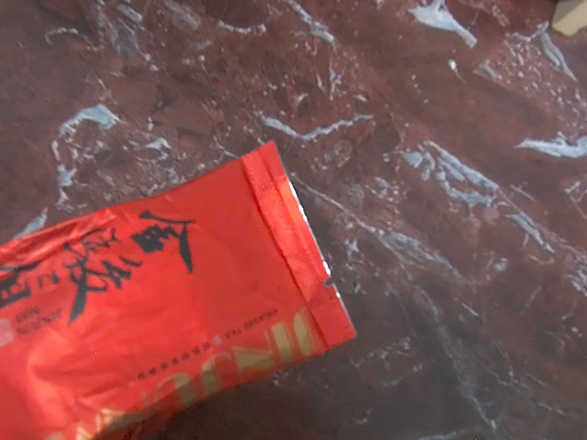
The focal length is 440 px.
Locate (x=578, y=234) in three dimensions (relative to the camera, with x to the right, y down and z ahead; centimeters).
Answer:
(9.8, 0.5, 16.2)

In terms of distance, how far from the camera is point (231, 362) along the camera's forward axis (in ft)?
0.345

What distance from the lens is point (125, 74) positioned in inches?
5.20

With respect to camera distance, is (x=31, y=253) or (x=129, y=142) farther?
(x=129, y=142)

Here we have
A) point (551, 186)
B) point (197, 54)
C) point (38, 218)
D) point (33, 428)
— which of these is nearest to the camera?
point (33, 428)

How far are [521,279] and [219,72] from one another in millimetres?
119

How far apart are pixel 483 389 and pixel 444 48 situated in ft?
0.357

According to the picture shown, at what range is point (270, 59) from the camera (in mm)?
145

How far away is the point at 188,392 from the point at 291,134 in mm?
80

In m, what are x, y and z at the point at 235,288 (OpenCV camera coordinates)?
(-0.016, 0.016, 0.110)

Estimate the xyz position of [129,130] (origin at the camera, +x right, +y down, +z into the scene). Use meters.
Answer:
(-0.051, -0.025, 0.129)

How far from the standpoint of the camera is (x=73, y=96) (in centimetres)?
12.7

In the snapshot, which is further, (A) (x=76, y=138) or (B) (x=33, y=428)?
(A) (x=76, y=138)

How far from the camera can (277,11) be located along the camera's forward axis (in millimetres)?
148

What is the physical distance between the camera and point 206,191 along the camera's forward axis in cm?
11.6

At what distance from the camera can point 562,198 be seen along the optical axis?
16.3 centimetres

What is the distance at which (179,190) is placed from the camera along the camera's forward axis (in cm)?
11.3

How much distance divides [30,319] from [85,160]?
4.8 cm

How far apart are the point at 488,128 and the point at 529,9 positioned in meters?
0.050

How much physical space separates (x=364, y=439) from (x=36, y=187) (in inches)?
4.66

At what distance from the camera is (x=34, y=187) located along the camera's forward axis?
120 millimetres

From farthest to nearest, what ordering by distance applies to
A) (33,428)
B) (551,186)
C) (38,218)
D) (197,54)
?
(551,186)
(197,54)
(38,218)
(33,428)

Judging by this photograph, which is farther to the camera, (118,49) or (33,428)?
(118,49)
